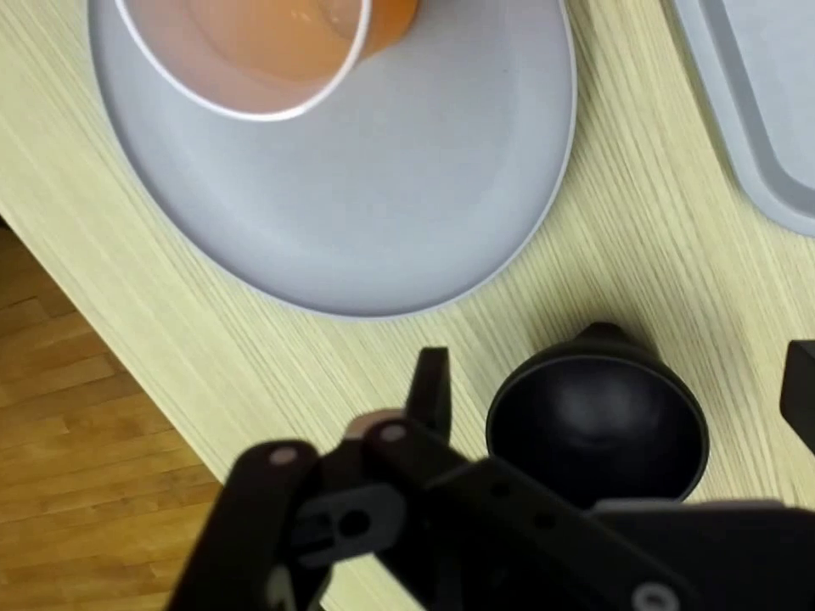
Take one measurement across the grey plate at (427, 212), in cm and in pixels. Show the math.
True size ~ 25.9 cm
Opposite edges: (127, 158), (569, 158)
Size in the image = 569 - 127 = 442 px
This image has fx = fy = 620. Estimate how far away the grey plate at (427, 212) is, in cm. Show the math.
Distance from the camera = focal length * true size / size in the image = 620 * 25.9 / 442 = 36.3 cm
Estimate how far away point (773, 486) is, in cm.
40.3
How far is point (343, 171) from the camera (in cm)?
35.7
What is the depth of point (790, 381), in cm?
15.9
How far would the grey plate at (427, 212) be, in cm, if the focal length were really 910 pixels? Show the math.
Distance from the camera = focal length * true size / size in the image = 910 * 25.9 / 442 = 53.3 cm
